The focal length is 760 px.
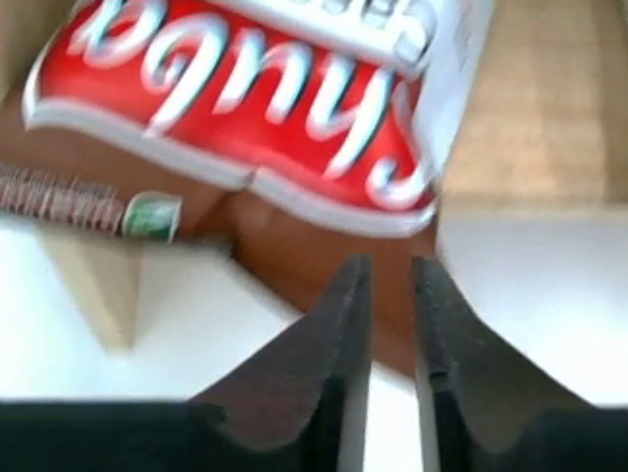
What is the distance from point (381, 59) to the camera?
214mm

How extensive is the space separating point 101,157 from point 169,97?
0.091 feet

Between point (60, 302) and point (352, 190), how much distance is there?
12.68 inches

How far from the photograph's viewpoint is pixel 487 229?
0.527 metres

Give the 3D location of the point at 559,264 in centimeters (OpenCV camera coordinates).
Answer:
(17.4, 2.0, 51.9)

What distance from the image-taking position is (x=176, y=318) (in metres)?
0.485

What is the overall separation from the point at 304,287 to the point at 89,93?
8.2 centimetres

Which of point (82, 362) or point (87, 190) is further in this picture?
point (82, 362)

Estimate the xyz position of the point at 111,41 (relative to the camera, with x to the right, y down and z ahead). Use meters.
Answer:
(-0.057, -0.056, 0.220)

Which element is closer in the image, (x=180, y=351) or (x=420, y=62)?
(x=420, y=62)

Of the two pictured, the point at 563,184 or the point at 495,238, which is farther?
the point at 495,238

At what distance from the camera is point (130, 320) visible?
467 mm

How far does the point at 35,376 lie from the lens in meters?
0.466

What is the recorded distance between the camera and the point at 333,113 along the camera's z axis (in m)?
0.213

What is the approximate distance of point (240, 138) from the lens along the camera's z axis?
0.715ft

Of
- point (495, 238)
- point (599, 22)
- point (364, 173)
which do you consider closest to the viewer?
point (364, 173)

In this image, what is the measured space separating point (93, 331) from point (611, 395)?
1.062ft

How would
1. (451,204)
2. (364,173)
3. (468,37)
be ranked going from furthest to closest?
(451,204)
(468,37)
(364,173)

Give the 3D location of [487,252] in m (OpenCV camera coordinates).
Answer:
(0.122, 0.011, 0.520)

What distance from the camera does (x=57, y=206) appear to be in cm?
23.0

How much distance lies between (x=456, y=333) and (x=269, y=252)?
0.424 feet

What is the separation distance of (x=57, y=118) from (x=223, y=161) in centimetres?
4.9

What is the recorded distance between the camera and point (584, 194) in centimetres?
29.4
